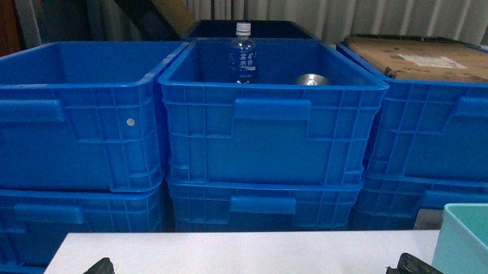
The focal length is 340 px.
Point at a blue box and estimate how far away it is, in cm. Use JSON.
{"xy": [275, 131], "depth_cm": 48.7}
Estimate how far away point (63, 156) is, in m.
0.478
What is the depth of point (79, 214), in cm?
50.6
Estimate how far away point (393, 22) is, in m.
1.838
